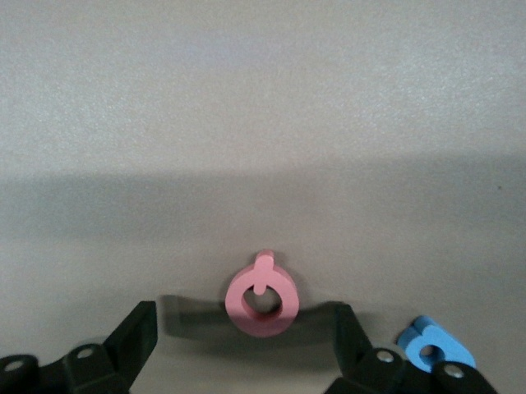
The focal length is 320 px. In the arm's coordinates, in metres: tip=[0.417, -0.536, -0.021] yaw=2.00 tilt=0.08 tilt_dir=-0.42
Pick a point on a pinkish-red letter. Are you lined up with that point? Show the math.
Pinkish-red letter: pixel (260, 300)
Where the gripper would land: (245, 320)
Offset right in the image ≈ 0.009 m
Offset up in the image ≈ 0.018 m
Image right, in the arm's axes = (cos(yaw), sin(yaw)) = (cos(2.00), sin(2.00)) = (-0.416, 0.909)
Image up, in the arm's axes = (-sin(yaw), cos(yaw)) = (-0.909, -0.416)
Move = offset right * image right + offset up * image up = 0.009 * (-0.416, 0.909) + 0.018 * (-0.909, -0.416) = (-0.020, 0.001) m
New position = tip + move = (0.417, -0.536) + (-0.020, 0.001) = (0.397, -0.535) m
Distance to move = sqrt((-0.020)^2 + 0.001^2) = 0.02002 m
Lined up (within 0.02 m)? 0.02002 >= 0.02, so no
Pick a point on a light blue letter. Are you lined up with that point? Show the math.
Light blue letter: pixel (436, 349)
Where the gripper would land: (245, 320)
Offset right in the image ≈ 0.089 m
Offset up in the image ≈ -0.003 m
Image right, in the arm's axes = (cos(yaw), sin(yaw)) = (cos(2.00), sin(2.00)) = (-0.416, 0.909)
Image up, in the arm's axes = (-sin(yaw), cos(yaw)) = (-0.909, -0.416)
Move = offset right * image right + offset up * image up = 0.089 * (-0.416, 0.909) + (-0.003) * (-0.909, -0.416) = (-0.034, 0.082) m
New position = tip + move = (0.417, -0.536) + (-0.034, 0.082) = (0.383, -0.454) m
Distance to move = sqrt((-0.034)^2 + 0.082^2) = 0.089 m
Lined up (within 0.02 m)? 0.089 >= 0.02, so no
